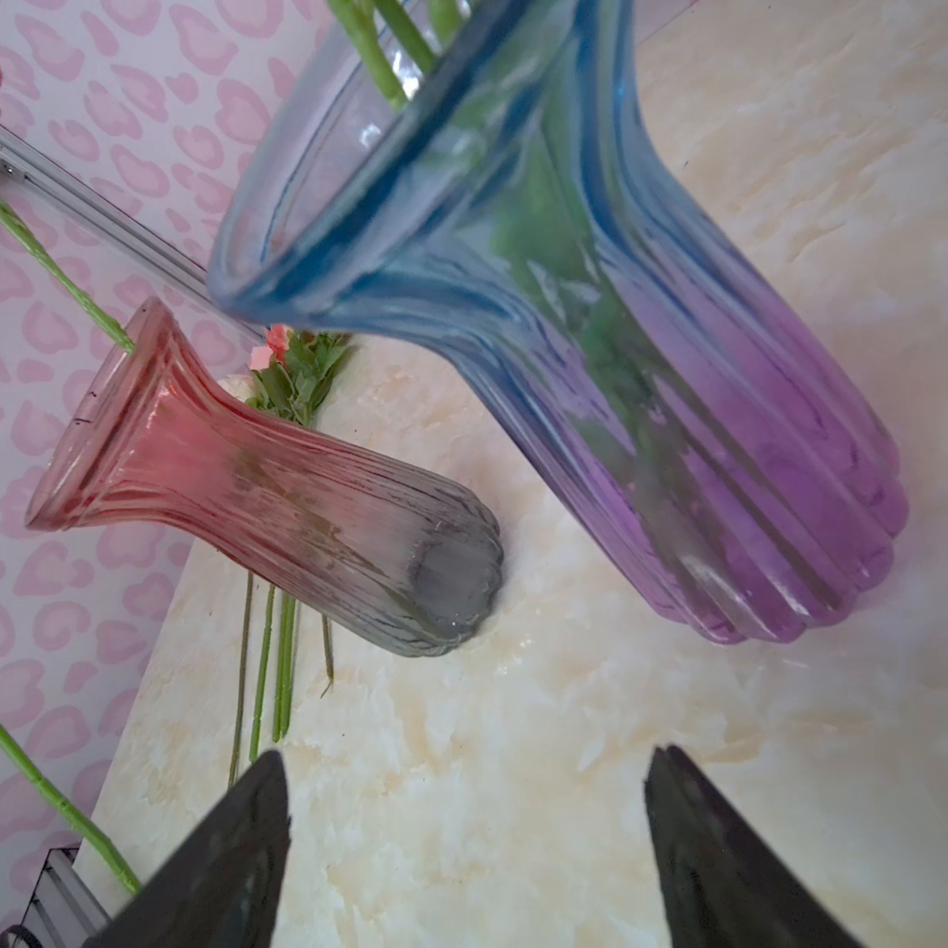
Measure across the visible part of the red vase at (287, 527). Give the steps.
Real size ≈ 22.4 cm
Opposite edges: (80, 405), (470, 635)
Size in the image = sqrt((470 - 80)^2 + (635 - 405)^2) = 453 px
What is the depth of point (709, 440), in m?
0.13
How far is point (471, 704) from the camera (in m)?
0.30
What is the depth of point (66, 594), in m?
0.68
